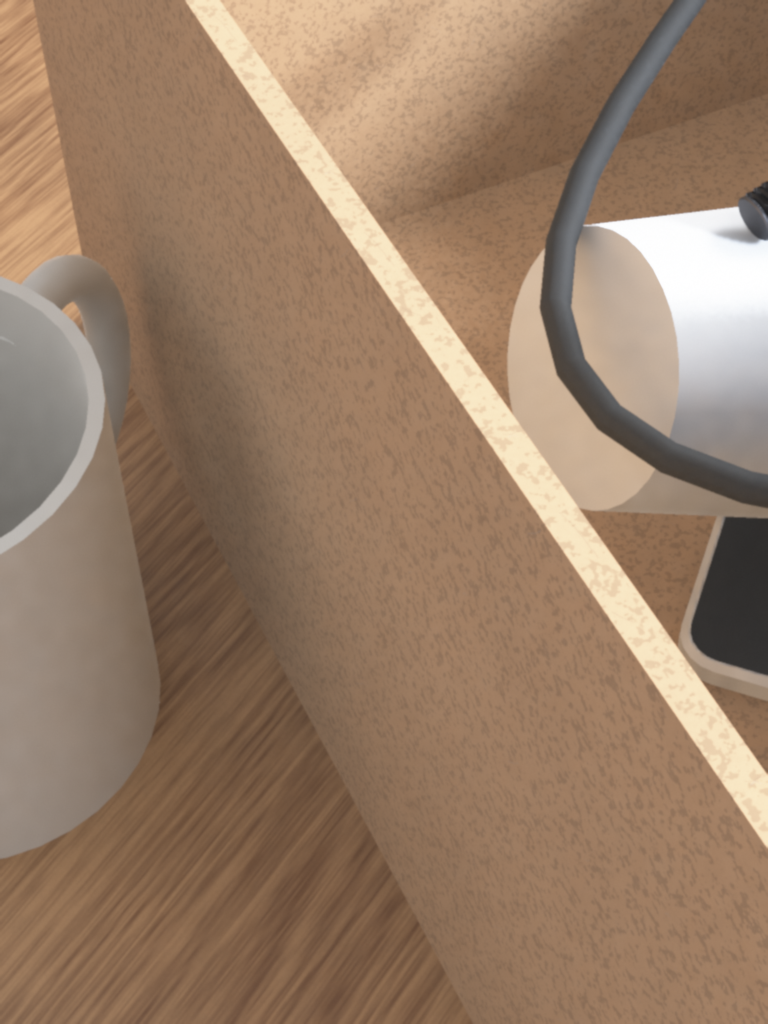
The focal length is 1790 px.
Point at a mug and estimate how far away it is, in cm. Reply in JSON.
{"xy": [67, 558], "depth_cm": 32.5}
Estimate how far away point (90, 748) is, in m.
0.37
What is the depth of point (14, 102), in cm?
53.5
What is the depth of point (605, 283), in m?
0.34
